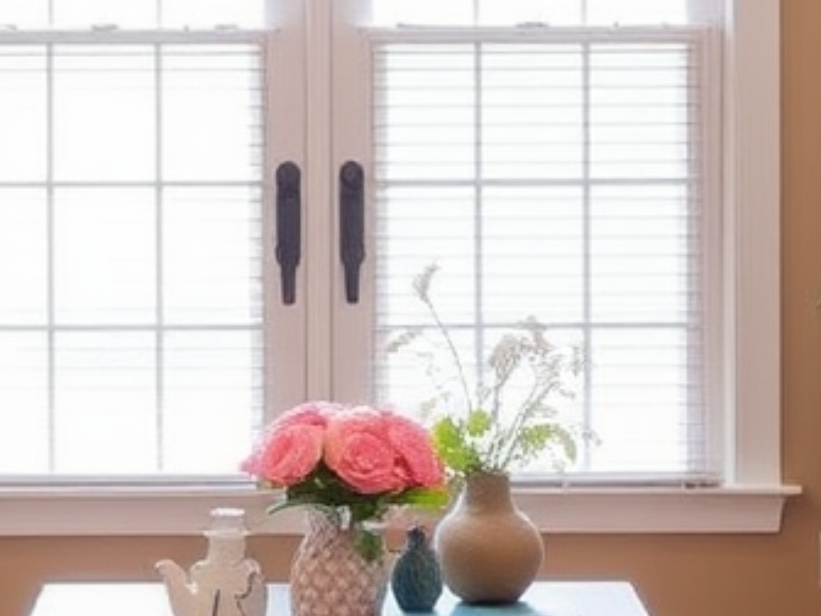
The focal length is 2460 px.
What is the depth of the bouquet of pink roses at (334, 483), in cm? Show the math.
Endpoints: (247, 472), (446, 472)
Real size ≈ 28.1 cm
Size in the image = 446 - 247 = 199 px
Depth = focal length * real size / size in the image = 2460 * 28.1 / 199 = 347.4 cm
